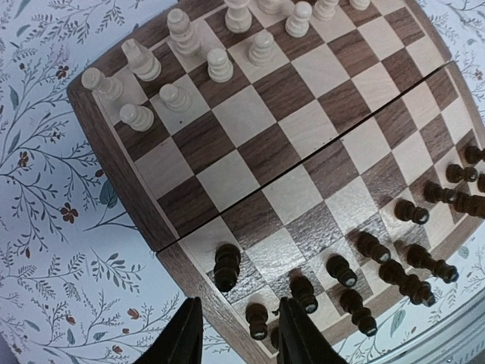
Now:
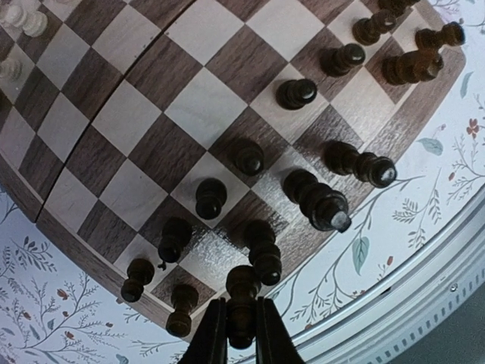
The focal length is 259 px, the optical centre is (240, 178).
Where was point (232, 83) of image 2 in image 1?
[373, 193]
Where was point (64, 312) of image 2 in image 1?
[125, 329]
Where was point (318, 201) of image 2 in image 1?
[419, 288]
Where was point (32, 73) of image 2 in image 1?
[205, 116]
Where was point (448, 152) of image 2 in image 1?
[471, 257]
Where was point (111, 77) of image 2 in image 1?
[291, 158]
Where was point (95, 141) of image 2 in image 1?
[260, 205]
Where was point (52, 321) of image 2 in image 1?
[103, 333]
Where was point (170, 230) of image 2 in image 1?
[303, 288]
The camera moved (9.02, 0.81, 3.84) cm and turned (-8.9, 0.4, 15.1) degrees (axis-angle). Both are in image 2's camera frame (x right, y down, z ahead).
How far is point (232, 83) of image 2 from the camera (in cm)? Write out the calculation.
Match in image 1: (373, 193)
Lens distortion: too large to triangulate
Estimated depth ~ 12.1 cm
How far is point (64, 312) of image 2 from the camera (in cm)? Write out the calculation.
Match in image 1: (125, 329)
Lens distortion: too large to triangulate
Estimated depth ~ 17.8 cm
